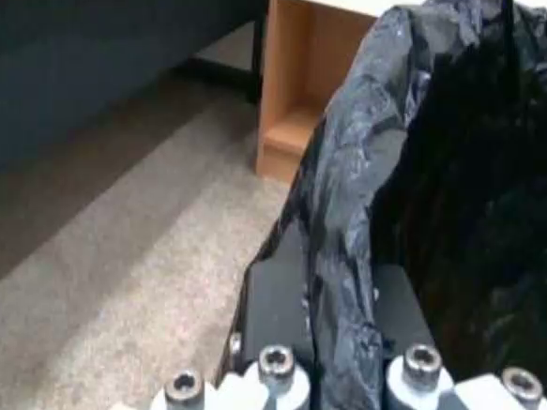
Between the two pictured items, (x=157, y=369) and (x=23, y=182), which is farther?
(x=23, y=182)

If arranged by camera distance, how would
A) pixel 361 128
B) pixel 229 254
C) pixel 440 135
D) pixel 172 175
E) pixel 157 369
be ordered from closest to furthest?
pixel 361 128
pixel 440 135
pixel 157 369
pixel 229 254
pixel 172 175

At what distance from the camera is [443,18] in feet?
0.503

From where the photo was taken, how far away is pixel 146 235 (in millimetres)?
761

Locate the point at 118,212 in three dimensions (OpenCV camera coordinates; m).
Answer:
(-0.270, 0.011, 0.800)

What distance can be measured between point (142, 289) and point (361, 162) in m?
0.595

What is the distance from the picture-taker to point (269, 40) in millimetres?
865

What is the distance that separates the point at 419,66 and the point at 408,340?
0.072 metres

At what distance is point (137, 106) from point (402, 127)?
1095 millimetres

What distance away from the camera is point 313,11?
1.110m

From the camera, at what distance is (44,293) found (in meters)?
0.630

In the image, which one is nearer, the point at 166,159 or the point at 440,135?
the point at 440,135

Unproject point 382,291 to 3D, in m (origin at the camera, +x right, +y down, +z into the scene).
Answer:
(0.028, 0.017, 0.115)

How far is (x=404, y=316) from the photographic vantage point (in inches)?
4.19

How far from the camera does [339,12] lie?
1120 mm

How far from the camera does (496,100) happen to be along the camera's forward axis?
0.177m

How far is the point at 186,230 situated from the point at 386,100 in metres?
0.681

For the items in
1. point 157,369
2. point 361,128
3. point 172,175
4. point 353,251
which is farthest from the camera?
point 172,175

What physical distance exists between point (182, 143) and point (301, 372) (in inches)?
38.14

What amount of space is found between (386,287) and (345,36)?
1075mm

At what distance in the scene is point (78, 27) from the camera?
0.527m

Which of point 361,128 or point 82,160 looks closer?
point 361,128

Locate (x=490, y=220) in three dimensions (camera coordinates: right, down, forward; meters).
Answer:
(0.096, 0.005, 0.201)
